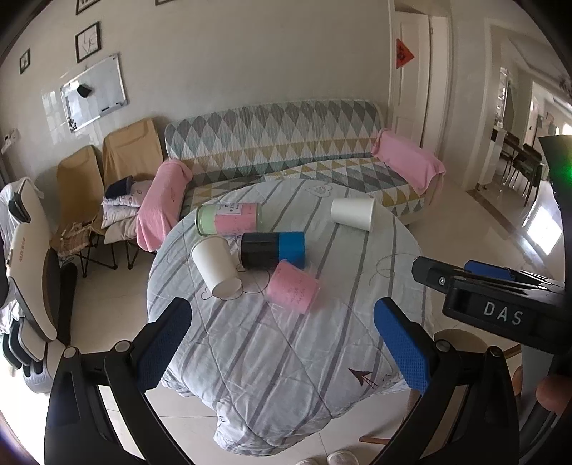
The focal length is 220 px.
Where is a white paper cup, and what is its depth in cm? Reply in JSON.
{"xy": [211, 255], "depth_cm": 34.5}
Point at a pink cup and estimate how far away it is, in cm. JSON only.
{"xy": [292, 289], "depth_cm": 29.5}
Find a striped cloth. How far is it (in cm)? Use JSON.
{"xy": [275, 373], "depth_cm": 25.5}
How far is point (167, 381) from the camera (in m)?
0.286
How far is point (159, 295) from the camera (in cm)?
35.7
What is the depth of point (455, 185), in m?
1.948
